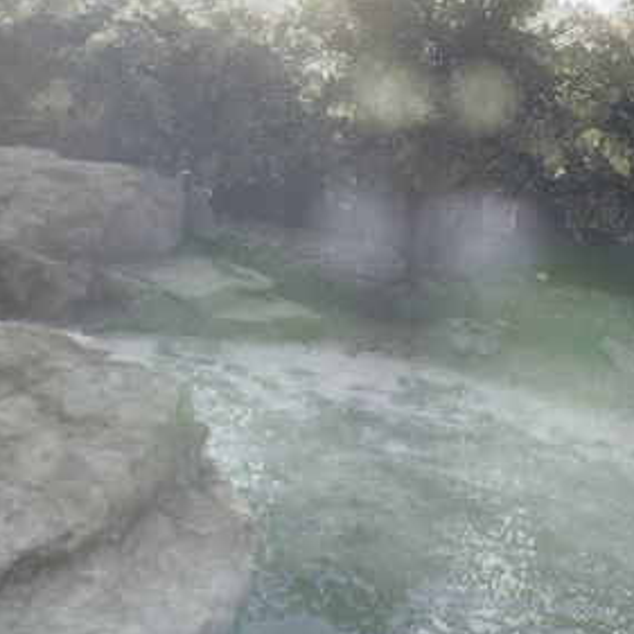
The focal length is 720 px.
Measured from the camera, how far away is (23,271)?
1686 centimetres

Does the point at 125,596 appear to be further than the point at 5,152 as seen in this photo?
No

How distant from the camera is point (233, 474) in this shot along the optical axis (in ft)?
48.2

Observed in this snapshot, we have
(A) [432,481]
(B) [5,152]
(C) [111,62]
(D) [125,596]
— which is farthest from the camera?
(C) [111,62]

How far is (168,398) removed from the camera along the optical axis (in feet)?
33.3

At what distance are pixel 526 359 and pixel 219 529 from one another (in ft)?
42.6

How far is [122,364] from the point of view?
10.3m

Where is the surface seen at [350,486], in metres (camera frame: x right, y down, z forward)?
(0.77, 3.09, 15.02)

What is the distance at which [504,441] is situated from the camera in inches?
671

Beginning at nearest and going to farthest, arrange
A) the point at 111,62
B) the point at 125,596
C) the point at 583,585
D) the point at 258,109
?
the point at 125,596, the point at 583,585, the point at 111,62, the point at 258,109

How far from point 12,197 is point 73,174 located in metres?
1.77

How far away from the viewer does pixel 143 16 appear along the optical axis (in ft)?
75.1

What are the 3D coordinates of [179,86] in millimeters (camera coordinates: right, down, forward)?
(-4290, -7292, 22583)

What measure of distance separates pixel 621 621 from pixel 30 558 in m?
8.59

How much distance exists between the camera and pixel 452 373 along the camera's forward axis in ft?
64.2

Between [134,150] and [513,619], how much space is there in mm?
44748

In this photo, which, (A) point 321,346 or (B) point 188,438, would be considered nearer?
(B) point 188,438

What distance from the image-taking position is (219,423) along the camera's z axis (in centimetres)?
1612

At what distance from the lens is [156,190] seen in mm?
21194

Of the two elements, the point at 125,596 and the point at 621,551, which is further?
the point at 621,551

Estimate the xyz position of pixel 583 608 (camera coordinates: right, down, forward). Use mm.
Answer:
(4345, 4529, 12345)

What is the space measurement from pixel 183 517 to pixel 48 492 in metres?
1.64

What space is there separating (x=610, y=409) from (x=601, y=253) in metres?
18.2
